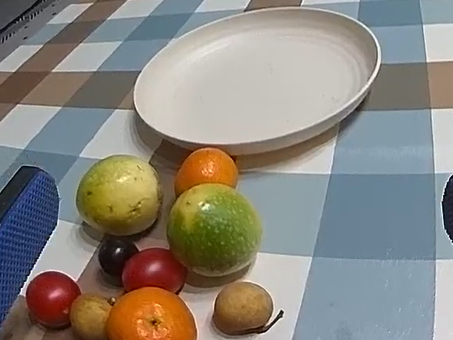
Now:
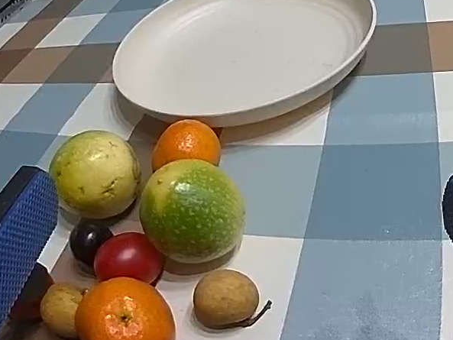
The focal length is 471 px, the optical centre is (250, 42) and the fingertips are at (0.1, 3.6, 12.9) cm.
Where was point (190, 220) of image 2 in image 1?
[215, 237]
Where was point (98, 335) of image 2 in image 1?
[129, 338]
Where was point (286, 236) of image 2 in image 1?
[296, 254]
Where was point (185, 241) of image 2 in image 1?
[209, 256]
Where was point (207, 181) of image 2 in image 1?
[231, 203]
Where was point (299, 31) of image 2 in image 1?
[309, 68]
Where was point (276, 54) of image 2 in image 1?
[288, 89]
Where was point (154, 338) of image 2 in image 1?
out of view
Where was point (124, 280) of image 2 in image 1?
[152, 290]
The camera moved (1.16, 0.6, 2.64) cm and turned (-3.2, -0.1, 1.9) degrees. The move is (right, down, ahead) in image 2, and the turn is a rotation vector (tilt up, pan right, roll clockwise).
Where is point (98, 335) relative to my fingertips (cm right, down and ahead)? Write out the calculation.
Match in image 1: (129, 338)
Lens distortion: too large to triangulate
Estimated depth ≈ 14.9 cm
Right of the camera ≈ -5.9 cm
Down from the camera ≈ 11.3 cm
Offset = (right, down, depth) - fingertips = (-5.9, 11.3, 14.9) - (0.1, 3.6, 12.9) = (-6.0, 7.7, 2.0) cm
Between the fingers? no
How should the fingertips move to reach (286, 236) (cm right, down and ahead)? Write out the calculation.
Match in image 1: (296, 254)
Lens distortion: too large to triangulate
Estimated depth ≈ 21.3 cm
Right of the camera ≈ 1.7 cm
Down from the camera ≈ 9.3 cm
Offset = (right, down, depth) - fingertips = (1.7, 9.3, 21.3) - (0.1, 3.6, 12.9) = (1.6, 5.7, 8.4) cm
Between the fingers? no
